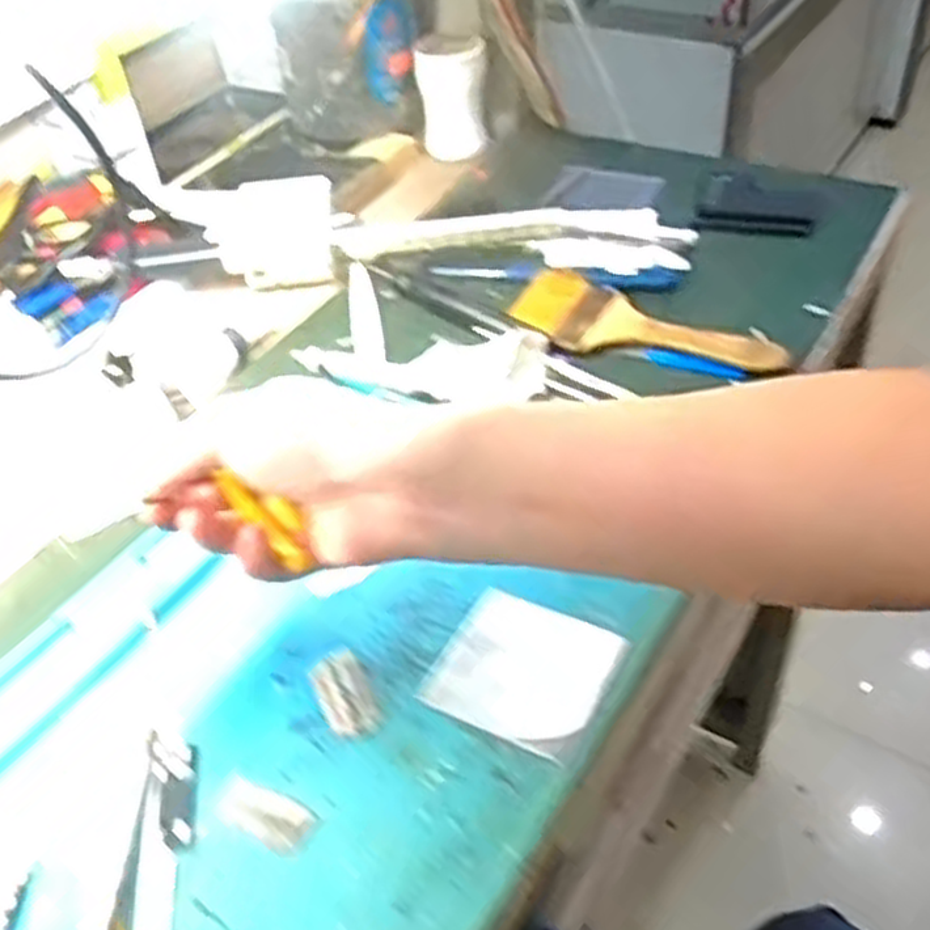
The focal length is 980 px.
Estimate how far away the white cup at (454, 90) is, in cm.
79.5
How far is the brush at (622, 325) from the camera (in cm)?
58.3
